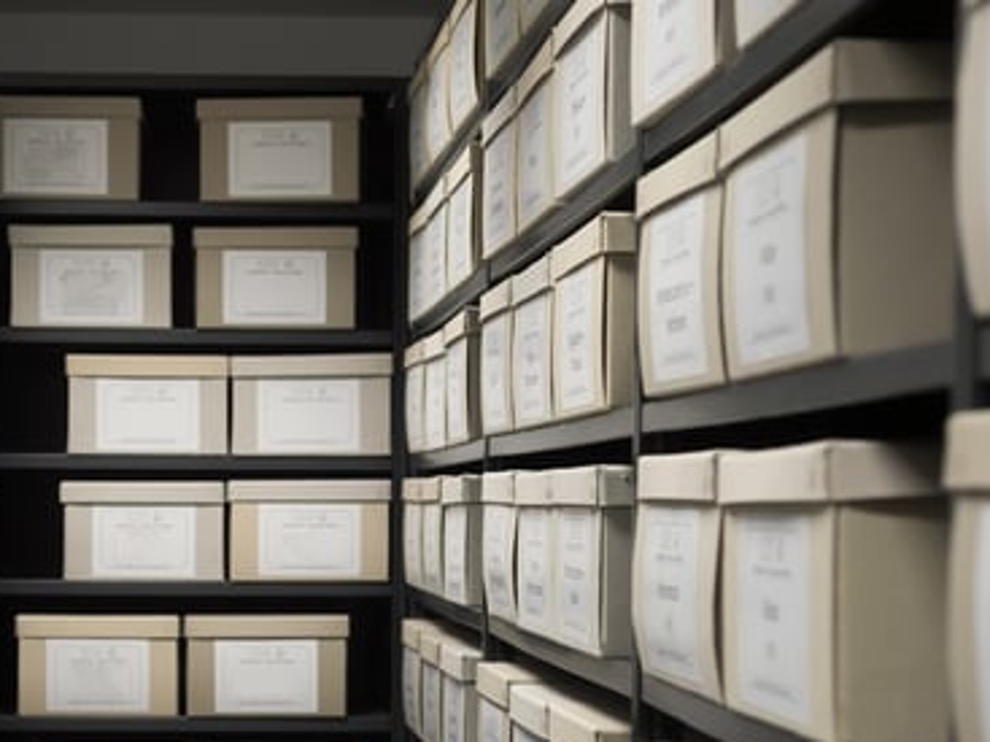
### What's the depth to the beige cardboard box at pixel <840, 209> in m? Format: JSON
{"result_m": 2.16}

